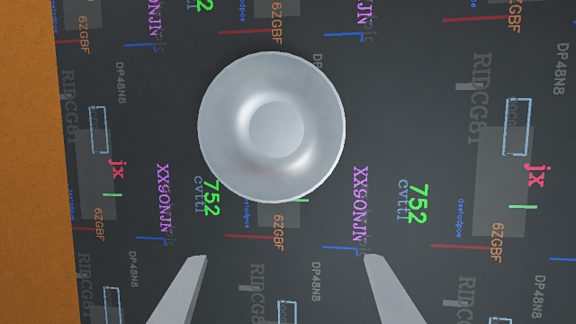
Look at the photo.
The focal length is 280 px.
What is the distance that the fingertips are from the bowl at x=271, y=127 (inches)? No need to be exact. ~10 in
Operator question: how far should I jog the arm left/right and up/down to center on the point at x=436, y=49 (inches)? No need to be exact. right: 7 in, up: 2 in
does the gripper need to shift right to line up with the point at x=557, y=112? yep
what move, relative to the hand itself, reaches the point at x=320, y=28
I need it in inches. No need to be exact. right: 2 in, up: 3 in, forward: 11 in
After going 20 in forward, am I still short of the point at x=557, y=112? nope
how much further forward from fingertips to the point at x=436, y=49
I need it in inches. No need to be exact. ~10 in
